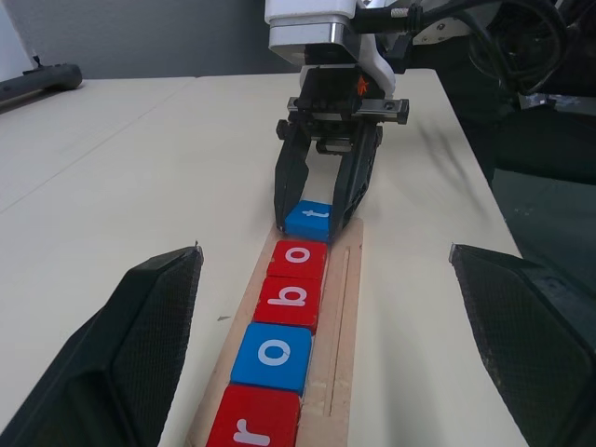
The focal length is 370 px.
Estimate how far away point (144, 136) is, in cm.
39.4
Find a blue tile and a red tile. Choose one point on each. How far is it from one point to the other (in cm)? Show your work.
Blue tile: pixel (274, 354), depth ≈ 14.7 cm
Red tile: pixel (255, 416), depth ≈ 12.7 cm
Offset in the image plane ≈ 1.6 cm
Depth offset = 14.7 − 12.7 = 2.0 cm
Straight-line distance = √(offset in the image plane² + depth offset²) = √(1.6² + 2.0²) = 2.6 cm
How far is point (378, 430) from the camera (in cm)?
13.5
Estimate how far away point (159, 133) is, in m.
0.398
